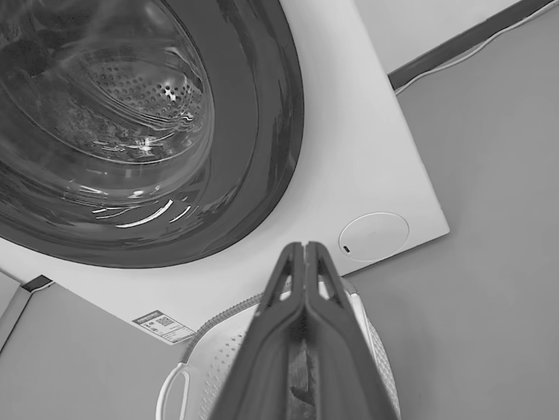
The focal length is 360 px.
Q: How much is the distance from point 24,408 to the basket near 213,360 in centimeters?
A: about 88.2 cm
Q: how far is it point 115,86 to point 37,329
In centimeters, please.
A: about 129.8 cm
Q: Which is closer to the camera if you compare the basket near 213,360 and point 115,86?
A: point 115,86
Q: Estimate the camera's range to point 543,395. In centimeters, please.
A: about 39.7 cm
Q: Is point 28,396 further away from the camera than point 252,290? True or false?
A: true
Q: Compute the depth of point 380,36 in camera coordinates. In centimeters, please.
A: about 98.8 cm
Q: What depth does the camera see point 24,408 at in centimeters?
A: about 105.7 cm
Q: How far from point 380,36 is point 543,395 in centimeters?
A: about 92.2 cm
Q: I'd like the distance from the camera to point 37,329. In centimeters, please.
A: about 137.1 cm
